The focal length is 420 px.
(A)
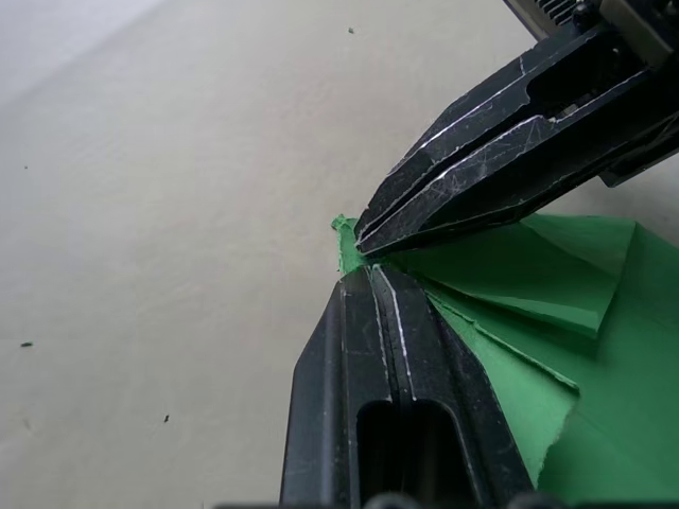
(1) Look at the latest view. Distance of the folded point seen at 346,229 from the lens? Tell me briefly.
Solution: It's 116 millimeters away.
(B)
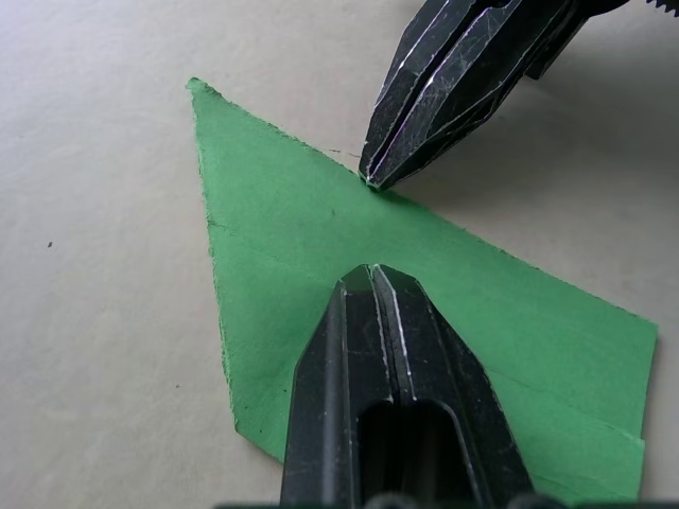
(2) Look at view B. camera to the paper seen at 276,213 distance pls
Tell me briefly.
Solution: 107 millimeters, roughly.
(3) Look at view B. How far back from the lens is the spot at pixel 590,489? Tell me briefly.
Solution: I'd estimate 87 millimeters.
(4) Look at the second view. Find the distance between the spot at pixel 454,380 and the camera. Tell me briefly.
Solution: 61 millimeters or so.
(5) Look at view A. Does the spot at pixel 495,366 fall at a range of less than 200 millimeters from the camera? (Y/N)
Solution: Y.
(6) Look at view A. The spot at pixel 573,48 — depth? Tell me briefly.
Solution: Maybe 88 millimeters.
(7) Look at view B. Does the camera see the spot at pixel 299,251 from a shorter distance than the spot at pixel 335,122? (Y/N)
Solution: Y.
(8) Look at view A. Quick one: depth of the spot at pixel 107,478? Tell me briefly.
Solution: The spot at pixel 107,478 sits about 81 millimeters away.
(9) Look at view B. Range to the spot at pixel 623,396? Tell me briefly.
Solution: Somewhere near 98 millimeters.
